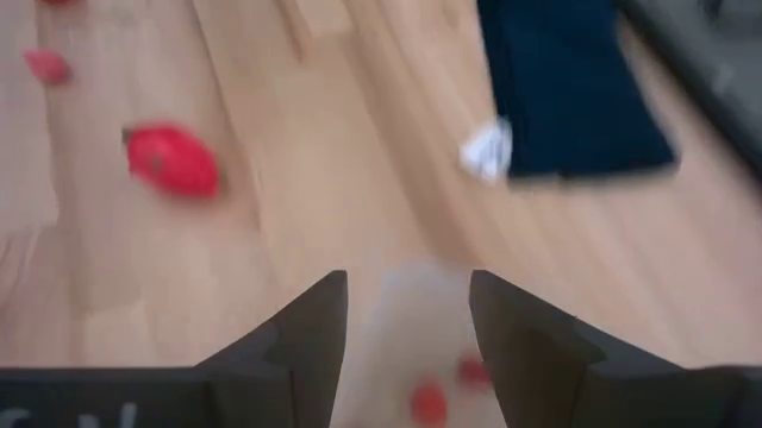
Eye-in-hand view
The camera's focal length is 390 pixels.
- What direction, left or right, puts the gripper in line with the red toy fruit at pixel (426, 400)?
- right
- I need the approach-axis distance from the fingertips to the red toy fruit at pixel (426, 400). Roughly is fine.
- 10cm
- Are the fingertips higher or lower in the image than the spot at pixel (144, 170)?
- lower
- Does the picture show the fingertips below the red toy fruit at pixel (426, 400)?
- no
